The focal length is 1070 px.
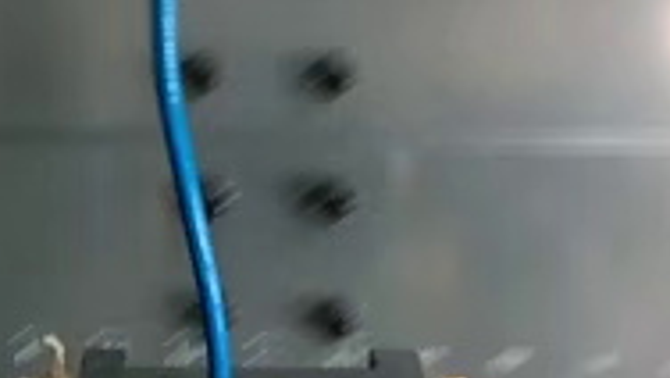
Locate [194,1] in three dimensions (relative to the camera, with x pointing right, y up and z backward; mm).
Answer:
(-32, 43, -248)

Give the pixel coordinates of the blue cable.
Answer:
(187,140)

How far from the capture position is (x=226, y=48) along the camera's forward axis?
250 millimetres

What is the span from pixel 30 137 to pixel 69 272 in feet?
0.114

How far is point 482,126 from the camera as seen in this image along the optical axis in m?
0.254

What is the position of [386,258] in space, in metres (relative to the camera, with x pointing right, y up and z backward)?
(0.012, -0.017, -0.260)

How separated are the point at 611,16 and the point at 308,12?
0.220ft

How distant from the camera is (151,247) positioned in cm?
26.0

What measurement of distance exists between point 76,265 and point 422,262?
0.278 ft

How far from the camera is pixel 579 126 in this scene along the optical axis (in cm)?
25.4

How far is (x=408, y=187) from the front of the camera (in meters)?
0.257

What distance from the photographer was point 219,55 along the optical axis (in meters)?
0.250

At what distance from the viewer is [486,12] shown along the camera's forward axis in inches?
9.80

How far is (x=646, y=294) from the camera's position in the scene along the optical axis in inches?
10.32

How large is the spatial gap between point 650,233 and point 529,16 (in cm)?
5.8
